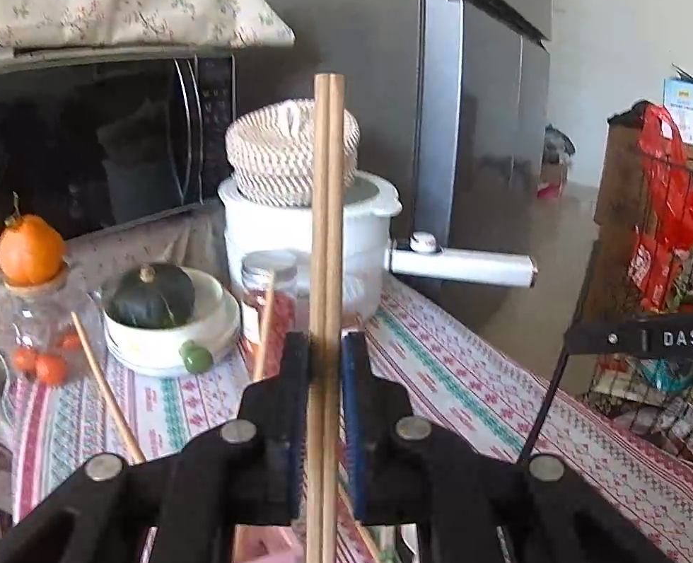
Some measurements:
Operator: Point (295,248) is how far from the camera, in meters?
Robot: 0.494 meters
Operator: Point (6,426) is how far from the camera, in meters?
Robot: 0.452 meters
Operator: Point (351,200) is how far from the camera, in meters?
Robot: 0.521 meters
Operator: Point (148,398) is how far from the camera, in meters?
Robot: 0.438 meters
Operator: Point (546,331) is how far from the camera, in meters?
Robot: 1.158 meters
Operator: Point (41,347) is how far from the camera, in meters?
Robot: 0.410 meters
